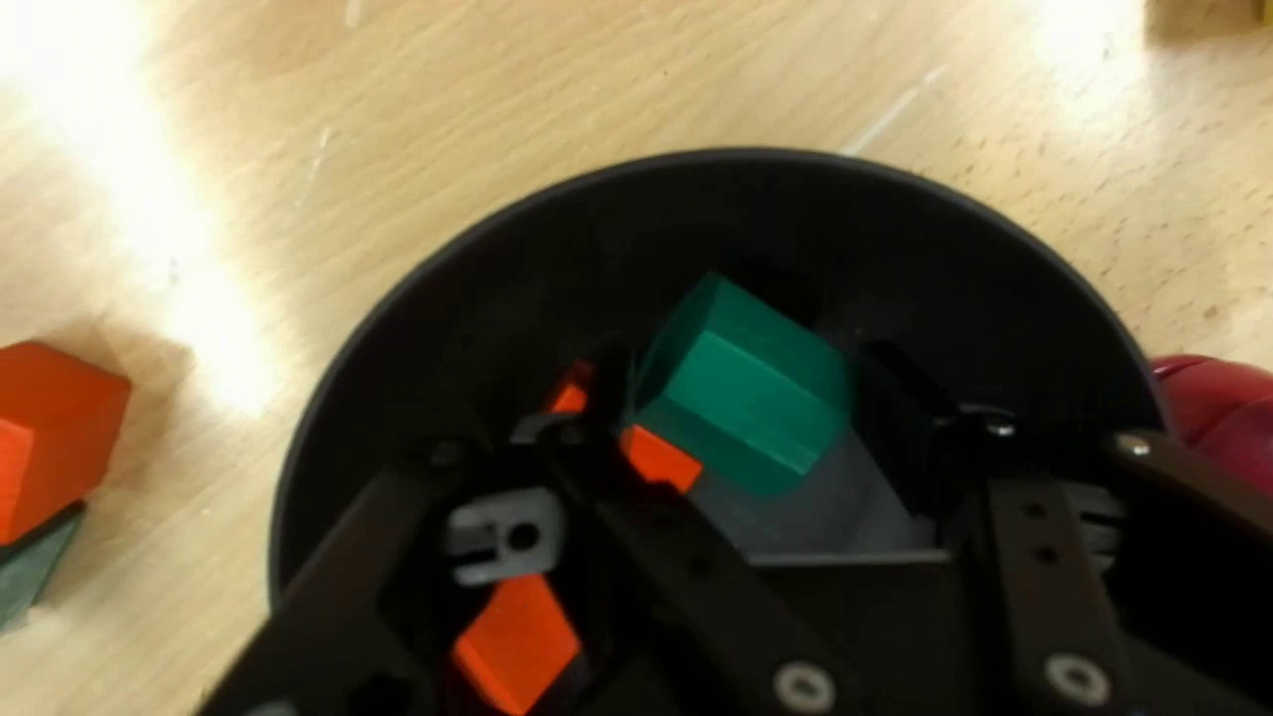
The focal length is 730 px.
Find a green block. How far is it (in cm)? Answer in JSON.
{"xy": [744, 381], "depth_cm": 15.1}
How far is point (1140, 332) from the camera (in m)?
0.192
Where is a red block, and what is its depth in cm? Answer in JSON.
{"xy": [64, 399], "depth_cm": 17.3}
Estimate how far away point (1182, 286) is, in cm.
18.8
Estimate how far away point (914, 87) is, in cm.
17.4
